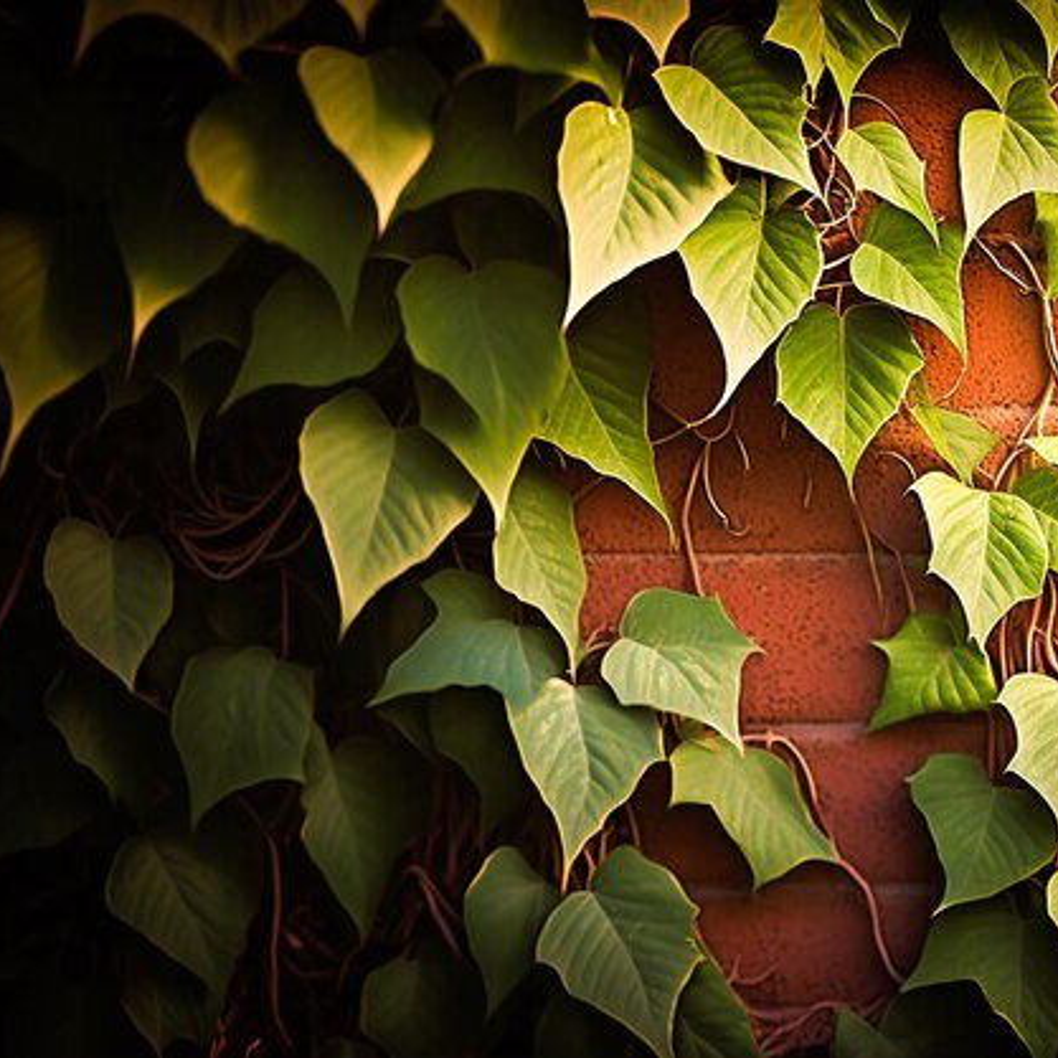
[INFO] the point at (818, 688) camera distance: 104.9 centimetres
[INFO] range to the green leaf @ (488, 359): 97.2 centimetres
[INFO] depth at the point at (234, 511): 104.1 centimetres
[INFO] distance from camera to the sunlit leaf @ (749, 805): 102.2 centimetres
